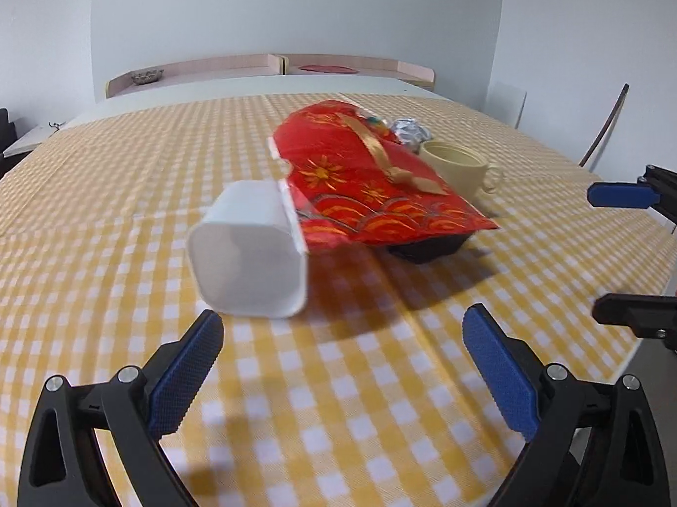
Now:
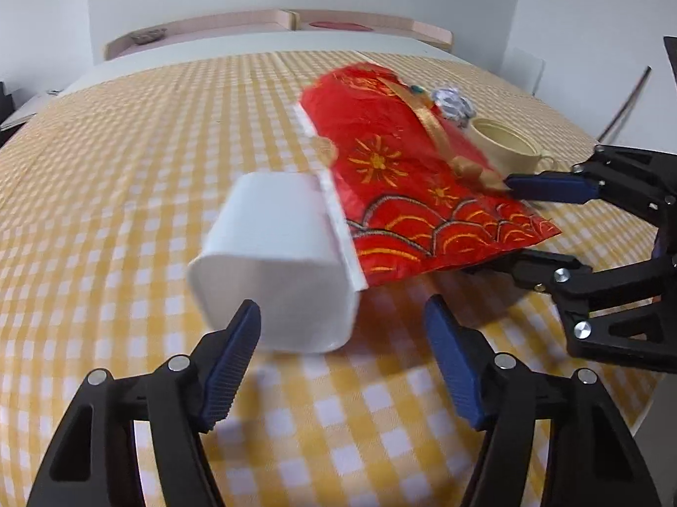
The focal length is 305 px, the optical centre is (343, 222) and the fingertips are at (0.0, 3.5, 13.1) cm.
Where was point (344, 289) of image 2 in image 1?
[297, 259]
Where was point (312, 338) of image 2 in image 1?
[277, 301]
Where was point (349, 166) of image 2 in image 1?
[299, 176]
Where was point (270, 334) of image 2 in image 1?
[244, 302]
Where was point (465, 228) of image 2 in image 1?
[393, 217]
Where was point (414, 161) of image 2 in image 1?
[353, 172]
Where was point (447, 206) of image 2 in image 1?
[378, 202]
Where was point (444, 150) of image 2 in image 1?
[382, 164]
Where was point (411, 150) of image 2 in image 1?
[352, 164]
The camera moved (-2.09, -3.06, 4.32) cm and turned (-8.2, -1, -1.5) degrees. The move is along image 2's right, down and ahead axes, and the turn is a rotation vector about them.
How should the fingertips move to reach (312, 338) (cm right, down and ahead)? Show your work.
Same point in image 1: (277, 301)
Lens distortion: small
With the camera's turn undone = (277, 301) rotated by (8.2, 1, 1.5) degrees = (283, 254)
Shift in y = 254 − 338 = -84 px
Pixels from centre = 254 − 222 = 32 px
Depth = (focal length × move down − pixels from centre × move ahead) ÷ shift = (305 × (-3.06) − 32 × 4.32) ÷ (-84) = (-933.3 − 138.24) ÷ (-84) = -1071.54 ÷ (-84) = 12.8 cm
Right of the camera ≈ -1.4 cm
Down from the camera ≈ 5.1 cm
From the fingertips = (right, down, depth) − fingertips = (-1.4, 5.1, 12.8) − (0.0, 3.5, 13.1) = (-1.4, 1.6, -0.3) cm
Between the fingers? maybe
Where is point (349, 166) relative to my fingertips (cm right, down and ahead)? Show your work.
Same point in image 1: (299, 176)
Lens distortion: small
With the camera's turn undone = (299, 176) rotated by (8.2, 1, 1.5) degrees = (305, 129)
Shift in x = 305 − 349 = -44 px
Pixels from centre = 305 − 343 = -38 px
Depth = (focal length × move right − pixels from centre × move ahead) ÷ shift = (305 × (-2.09) − (-38) × 4.32) ÷ (-44) = (-637.45 − (-164.16)) ÷ (-44) = -473.29 ÷ (-44) = 10.8 cm
Right of the camera = (x − centre x) × depth ÷ focal length = (349 − 343) × 10.8 ÷ 305 = 0.2 cm
Down from the camera = (y − centre y) × depth ÷ focal length = (166 − 222) × 10.8 ÷ 305 = -2.0 cm
From the fingertips = (right, down, depth) − fingertips = (0.2, -2.0, 10.8) − (0.0, 3.5, 13.1) = (0.2, -5.5, -2.3) cm
Between the fingers? no
